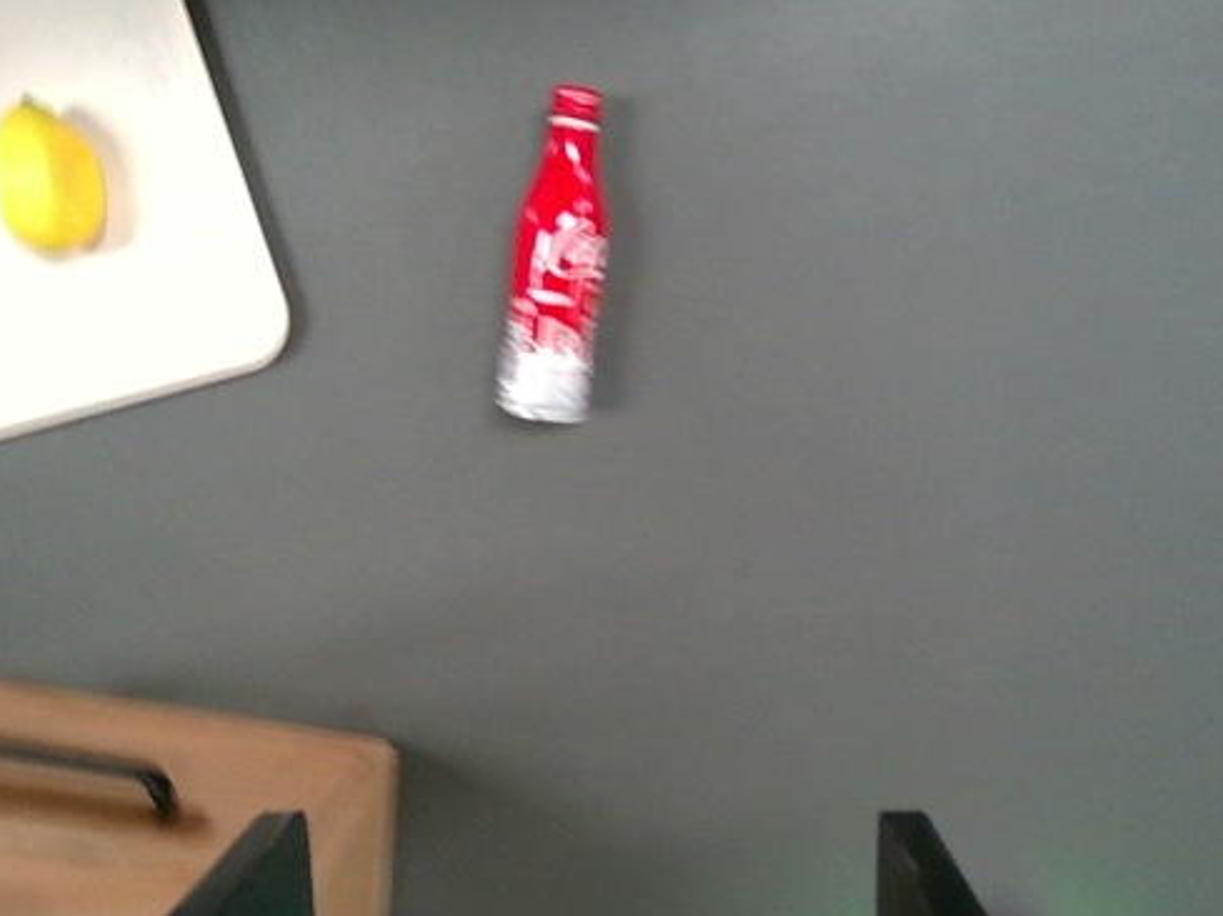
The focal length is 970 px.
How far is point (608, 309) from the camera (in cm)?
58.0
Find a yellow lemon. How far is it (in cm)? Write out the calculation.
Pixel: (46, 171)
Edges: (48, 108), (48, 249)
Span in the image = 249 - 108 = 141 px
True span ~ 7.7 cm
Distance = focal length * true span / span in the image = 970 * 7.7 / 141 = 53.0 cm
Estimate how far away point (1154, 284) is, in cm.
56.5
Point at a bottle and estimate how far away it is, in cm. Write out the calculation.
Pixel: (558, 271)
Edges: (540, 418), (579, 85)
Span in the image = sqrt((579 - 540)**2 + (418 - 85)**2) = 335 px
True span ~ 18.6 cm
Distance = focal length * true span / span in the image = 970 * 18.6 / 335 = 53.9 cm
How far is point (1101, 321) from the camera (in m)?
0.572
